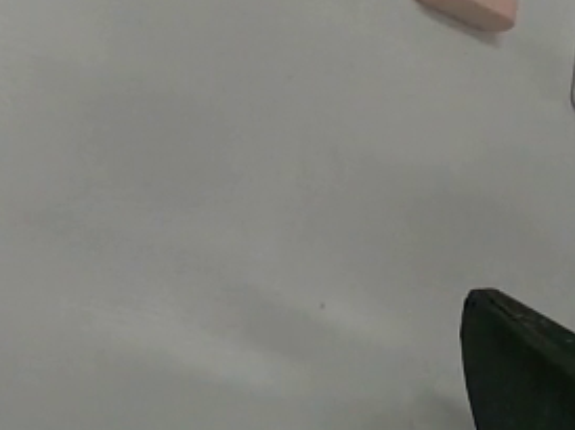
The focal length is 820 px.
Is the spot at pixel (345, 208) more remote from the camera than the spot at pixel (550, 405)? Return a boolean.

true

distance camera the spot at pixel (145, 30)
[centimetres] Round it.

35

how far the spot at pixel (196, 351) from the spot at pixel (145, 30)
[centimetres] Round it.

14

